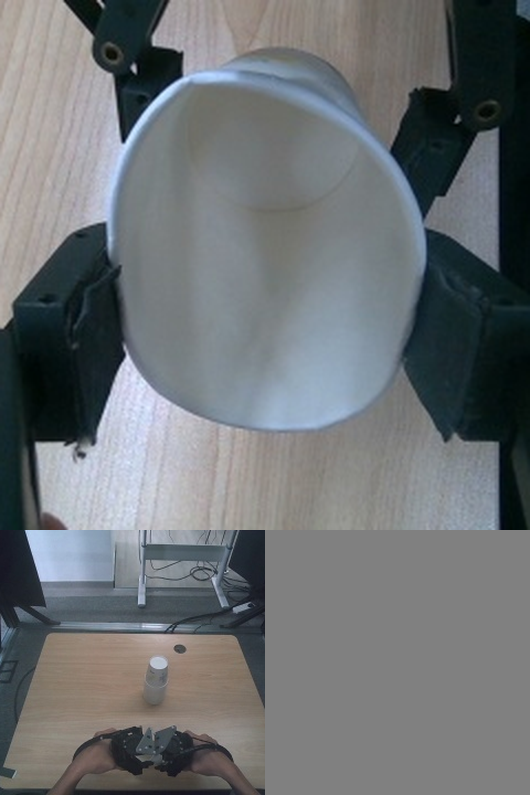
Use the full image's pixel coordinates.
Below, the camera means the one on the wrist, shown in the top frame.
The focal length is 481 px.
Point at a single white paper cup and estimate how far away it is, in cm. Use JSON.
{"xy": [265, 265], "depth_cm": 13.2}
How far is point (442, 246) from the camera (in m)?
0.094
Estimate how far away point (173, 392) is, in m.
0.098
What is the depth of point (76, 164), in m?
0.201
